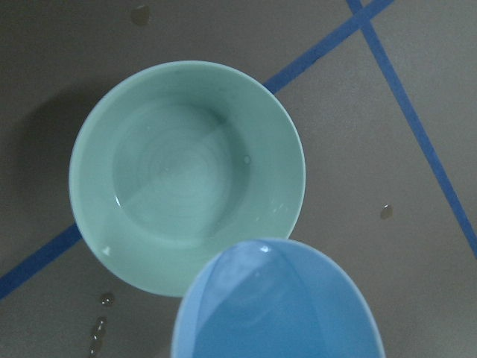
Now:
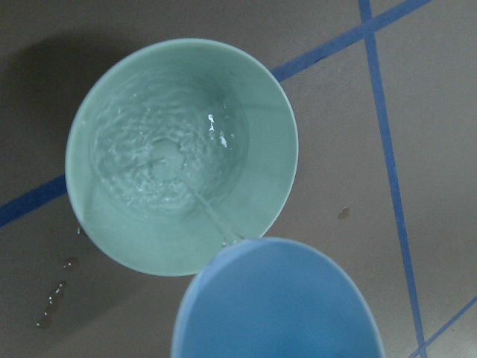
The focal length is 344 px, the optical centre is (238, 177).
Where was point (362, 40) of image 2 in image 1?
[358, 31]
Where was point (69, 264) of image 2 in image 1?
[107, 300]
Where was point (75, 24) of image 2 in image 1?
[75, 79]
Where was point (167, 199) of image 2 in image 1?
[188, 224]
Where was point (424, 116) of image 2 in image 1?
[454, 92]
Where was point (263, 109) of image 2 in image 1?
[259, 116]
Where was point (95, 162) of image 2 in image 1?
[111, 198]
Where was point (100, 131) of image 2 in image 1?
[111, 169]
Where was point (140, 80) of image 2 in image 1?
[138, 115]
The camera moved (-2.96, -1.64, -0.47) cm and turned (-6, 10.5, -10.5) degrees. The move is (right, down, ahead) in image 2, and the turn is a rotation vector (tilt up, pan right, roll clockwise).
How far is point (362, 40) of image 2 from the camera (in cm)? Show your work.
Match in image 1: (358, 31)
Lens distortion: small
With the camera's turn undone = (358, 31) rotated by (6, -10.5, 10.5) degrees = (322, 15)
Disparity in x = 322 - 362 = -40 px
Pixels from centre = 322 - 238 = 84 px
Depth = (focal length · move right - pixels from centre · move ahead) / disparity = (344 · (-2.96) - 84 · (-0.47)) / (-40) = (-1018.24 - (-39.48)) / (-40) = -978.76 / (-40) = 24.5 cm
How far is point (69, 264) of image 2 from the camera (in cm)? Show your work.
Match in image 1: (107, 300)
Lens distortion: small
With the camera's turn undone = (107, 300) rotated by (6, -10.5, 10.5) degrees = (15, 237)
Disparity in x = 15 - 69 = -54 px
Pixels from centre = 15 - 238 = -223 px
Depth = (focal length · move right - pixels from centre · move ahead) / disparity = (344 · (-2.96) - (-223) · (-0.47)) / (-54) = (-1018.24 - 104.81) / (-54) = -1123.05 / (-54) = 20.8 cm
